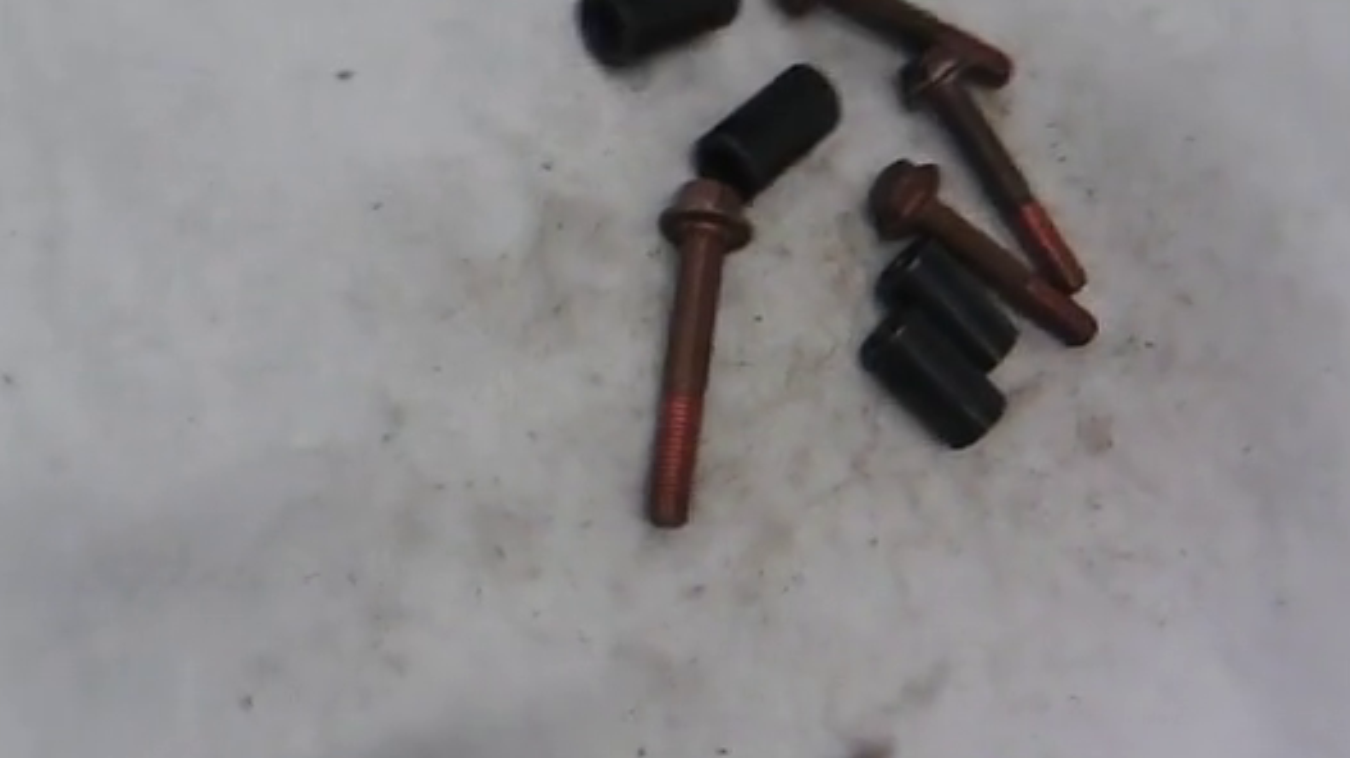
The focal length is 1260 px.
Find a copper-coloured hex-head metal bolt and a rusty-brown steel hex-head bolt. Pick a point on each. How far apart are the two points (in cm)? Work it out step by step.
Copper-coloured hex-head metal bolt: at (936, 78), depth ≈ 32.3 cm
Rusty-brown steel hex-head bolt: at (908, 206), depth ≈ 30.7 cm
Gap in the image plane ≈ 3.7 cm
Depth gap = 32.3 - 30.7 = 1.6 cm
Straight-line distance = √(gap in the image plane² + depth gap²) = √(3.7² + 1.6²) = 4.0 cm
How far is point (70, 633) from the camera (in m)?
0.21
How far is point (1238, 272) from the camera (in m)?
0.39
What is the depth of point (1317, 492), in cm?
38.5
